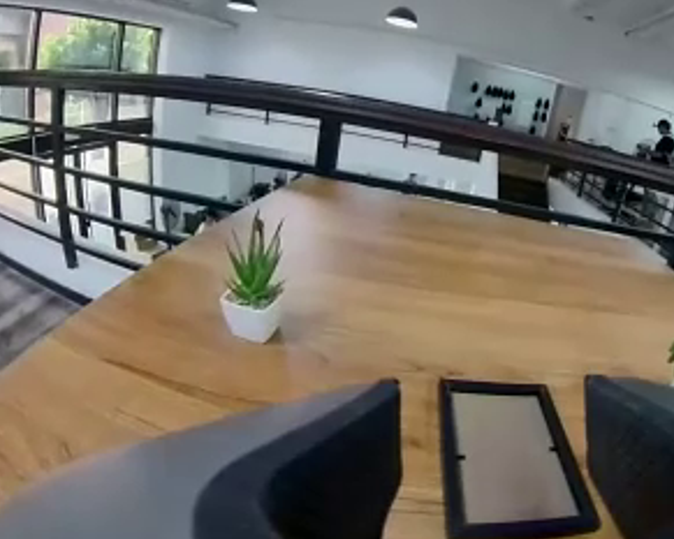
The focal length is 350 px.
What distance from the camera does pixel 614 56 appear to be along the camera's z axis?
3617 millimetres

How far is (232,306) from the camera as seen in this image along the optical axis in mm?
368

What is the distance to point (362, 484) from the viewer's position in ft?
0.281

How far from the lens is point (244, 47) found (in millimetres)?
5713

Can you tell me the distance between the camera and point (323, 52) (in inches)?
211.65

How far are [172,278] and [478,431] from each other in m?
0.403

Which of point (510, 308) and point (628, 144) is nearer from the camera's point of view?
point (510, 308)

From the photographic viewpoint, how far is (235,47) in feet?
18.881

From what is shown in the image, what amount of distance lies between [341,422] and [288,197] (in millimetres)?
744

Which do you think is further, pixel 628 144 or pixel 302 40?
pixel 302 40

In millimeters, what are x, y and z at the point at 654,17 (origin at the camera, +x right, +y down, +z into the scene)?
(3987, -3492, 2590)

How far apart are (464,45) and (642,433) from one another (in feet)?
19.702

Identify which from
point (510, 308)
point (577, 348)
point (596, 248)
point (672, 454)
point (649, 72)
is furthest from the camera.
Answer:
point (649, 72)

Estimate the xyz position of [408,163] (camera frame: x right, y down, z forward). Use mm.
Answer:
(1110, -1759, 5588)

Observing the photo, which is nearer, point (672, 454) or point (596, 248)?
point (672, 454)

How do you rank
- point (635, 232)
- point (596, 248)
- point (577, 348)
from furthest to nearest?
1. point (635, 232)
2. point (596, 248)
3. point (577, 348)

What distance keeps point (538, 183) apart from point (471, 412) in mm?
5944

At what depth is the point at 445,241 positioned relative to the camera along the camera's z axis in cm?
65.7

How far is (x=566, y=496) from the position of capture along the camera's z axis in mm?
208

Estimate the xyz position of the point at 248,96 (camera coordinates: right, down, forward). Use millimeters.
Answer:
(-297, -510, 1051)

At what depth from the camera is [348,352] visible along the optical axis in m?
0.381

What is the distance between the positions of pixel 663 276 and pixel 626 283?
6.36 inches

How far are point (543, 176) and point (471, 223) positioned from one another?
547.2cm
